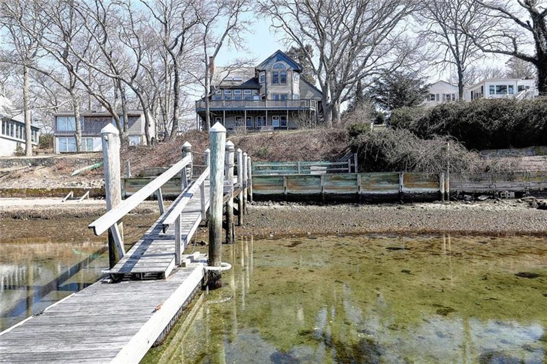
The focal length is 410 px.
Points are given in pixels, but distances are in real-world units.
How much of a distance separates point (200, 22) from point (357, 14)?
38.9ft

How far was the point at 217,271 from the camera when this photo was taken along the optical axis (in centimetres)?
679

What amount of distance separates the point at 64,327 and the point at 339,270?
207 inches

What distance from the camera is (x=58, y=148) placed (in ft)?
134

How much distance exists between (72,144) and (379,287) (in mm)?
40786

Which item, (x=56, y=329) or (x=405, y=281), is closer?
(x=56, y=329)

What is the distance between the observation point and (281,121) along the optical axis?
1608 inches

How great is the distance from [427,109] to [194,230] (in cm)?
1867

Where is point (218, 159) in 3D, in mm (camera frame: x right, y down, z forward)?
(-904, -376, 6688)

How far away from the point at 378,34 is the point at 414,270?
2668 centimetres

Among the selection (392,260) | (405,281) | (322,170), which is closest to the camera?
(405,281)

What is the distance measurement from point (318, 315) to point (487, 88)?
50.2 m

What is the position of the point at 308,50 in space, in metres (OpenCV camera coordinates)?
(3.63, -13.78, 42.56)

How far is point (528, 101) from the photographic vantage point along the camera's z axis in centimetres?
1972

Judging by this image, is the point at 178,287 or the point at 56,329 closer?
the point at 56,329

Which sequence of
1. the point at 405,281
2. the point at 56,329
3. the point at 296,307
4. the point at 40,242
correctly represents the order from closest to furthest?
the point at 56,329 → the point at 296,307 → the point at 405,281 → the point at 40,242

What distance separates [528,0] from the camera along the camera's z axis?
2480 centimetres

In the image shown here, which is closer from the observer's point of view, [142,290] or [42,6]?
[142,290]

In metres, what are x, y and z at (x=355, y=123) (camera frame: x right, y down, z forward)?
(5.24, -3.76, 25.97)

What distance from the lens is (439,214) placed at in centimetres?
1407

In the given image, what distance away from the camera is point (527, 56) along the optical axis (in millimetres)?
26312

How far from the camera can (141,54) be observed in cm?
3180

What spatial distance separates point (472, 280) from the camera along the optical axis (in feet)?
23.6
